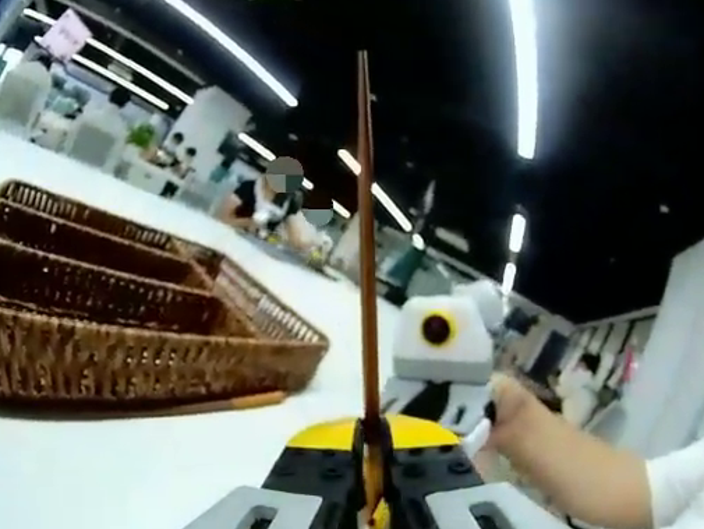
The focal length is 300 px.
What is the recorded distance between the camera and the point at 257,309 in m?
0.349

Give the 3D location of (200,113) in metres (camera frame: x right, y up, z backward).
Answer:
(-1.991, 2.024, -3.152)

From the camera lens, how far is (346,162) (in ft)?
13.800

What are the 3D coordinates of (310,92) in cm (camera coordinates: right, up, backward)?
(-52.5, 214.0, -320.3)

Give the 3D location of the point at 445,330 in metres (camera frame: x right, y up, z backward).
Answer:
(0.066, -0.045, -0.196)

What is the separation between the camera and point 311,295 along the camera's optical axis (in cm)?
75.9

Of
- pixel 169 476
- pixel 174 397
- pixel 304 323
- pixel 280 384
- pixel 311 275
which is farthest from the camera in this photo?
pixel 311 275

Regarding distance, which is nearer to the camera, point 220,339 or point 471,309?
point 220,339

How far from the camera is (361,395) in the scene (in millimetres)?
325

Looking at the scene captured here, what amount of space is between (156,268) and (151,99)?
4251 mm

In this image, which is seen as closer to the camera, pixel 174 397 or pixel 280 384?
pixel 174 397

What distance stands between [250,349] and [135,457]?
11.1 cm

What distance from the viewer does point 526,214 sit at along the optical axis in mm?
3288

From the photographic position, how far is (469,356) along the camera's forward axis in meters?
0.188

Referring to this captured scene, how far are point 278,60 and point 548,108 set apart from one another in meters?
2.812

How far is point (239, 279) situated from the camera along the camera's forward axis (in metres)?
0.382

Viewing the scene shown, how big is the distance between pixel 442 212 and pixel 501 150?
1.742 meters

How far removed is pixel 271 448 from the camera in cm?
16.3

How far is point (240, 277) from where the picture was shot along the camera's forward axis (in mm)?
382

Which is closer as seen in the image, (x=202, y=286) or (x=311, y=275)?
(x=202, y=286)

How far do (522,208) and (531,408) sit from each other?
3716 mm

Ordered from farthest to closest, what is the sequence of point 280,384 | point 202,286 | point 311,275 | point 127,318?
point 311,275 > point 202,286 > point 280,384 > point 127,318

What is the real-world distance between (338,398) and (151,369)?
0.672 ft
